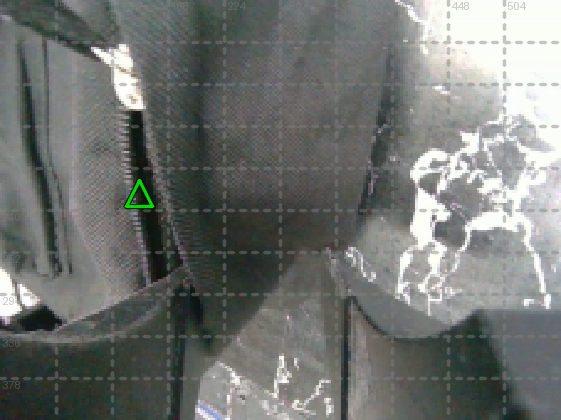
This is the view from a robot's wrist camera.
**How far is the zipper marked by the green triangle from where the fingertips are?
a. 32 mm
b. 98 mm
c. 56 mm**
c

